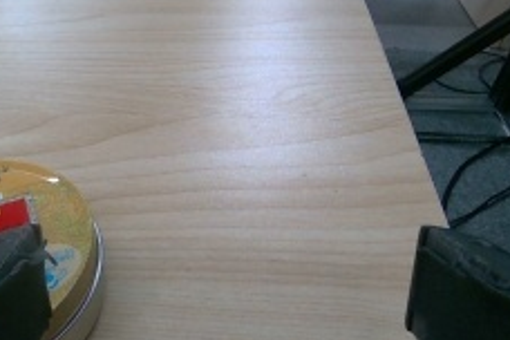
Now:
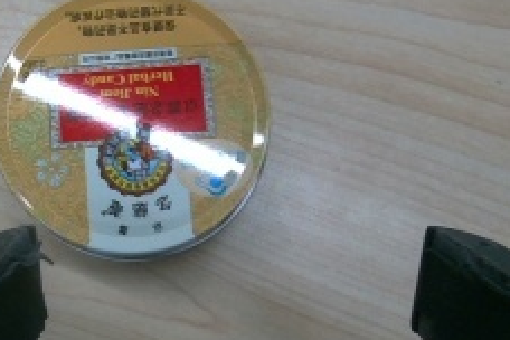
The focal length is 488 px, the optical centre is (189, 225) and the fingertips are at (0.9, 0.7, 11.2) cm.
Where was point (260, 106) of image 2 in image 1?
[82, 213]
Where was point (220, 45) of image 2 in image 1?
[41, 182]
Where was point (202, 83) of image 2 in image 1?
[27, 210]
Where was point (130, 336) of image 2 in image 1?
out of view
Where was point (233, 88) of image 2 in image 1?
[56, 206]
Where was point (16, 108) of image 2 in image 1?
out of view
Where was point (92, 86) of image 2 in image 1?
out of view
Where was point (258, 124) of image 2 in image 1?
[81, 226]
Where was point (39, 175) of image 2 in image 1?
out of view
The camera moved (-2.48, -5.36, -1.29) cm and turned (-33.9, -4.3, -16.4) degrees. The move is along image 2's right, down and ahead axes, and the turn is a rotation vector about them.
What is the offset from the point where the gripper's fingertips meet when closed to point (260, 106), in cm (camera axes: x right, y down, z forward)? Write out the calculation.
In image 1: (82, 213)
Lens distortion: small
With the camera's turn undone = (82, 213) rotated by (33.9, 4.3, 16.4) degrees = (157, -148)
Disparity in y = -148 - 106 = -254 px
Pixels from centre = -148 - 225 = -373 px
Depth = (focal length * move down - pixels from centre * move ahead) / disparity = (488 * (-5.36) - (-373) * (-1.29)) / (-254) = (-2615.68 - 481.17) / (-254) = -3096.85 / (-254) = 12.2 cm
Right of the camera = (x - centre x) * depth / focal length = (260 - 189) * 12.2 / 488 = 1.8 cm
Down from the camera = (y - centre y) * depth / focal length = (106 - 225) * 12.2 / 488 = -3.0 cm
From the fingertips = (right, down, depth) - fingertips = (1.8, -3.0, 12.2) - (0.9, 0.7, 11.2) = (0.9, -3.7, 1.0) cm
Is that point where the fingertips would close? no
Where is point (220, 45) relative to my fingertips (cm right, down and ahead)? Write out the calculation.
In image 1: (41, 182)
Lens distortion: small
With the camera's turn undone = (41, 182) rotated by (33.9, 4.3, 16.4) degrees = (115, -213)
Disparity in y = -213 - 45 = -258 px
Pixels from centre = -213 - 225 = -438 px
Depth = (focal length * move down - pixels from centre * move ahead) / disparity = (488 * (-5.36) - (-438) * (-1.29)) / (-258) = (-2615.68 - 565.02) / (-258) = -3180.7 / (-258) = 12.3 cm
Right of the camera = (x - centre x) * depth / focal length = (220 - 189) * 12.3 / 488 = 0.8 cm
Down from the camera = (y - centre y) * depth / focal length = (45 - 225) * 12.3 / 488 = -4.5 cm
From the fingertips = (right, down, depth) - fingertips = (0.8, -4.5, 12.3) - (0.9, 0.7, 11.2) = (-0.1, -5.2, 1.1) cm
Is that point where the fingertips would close? no
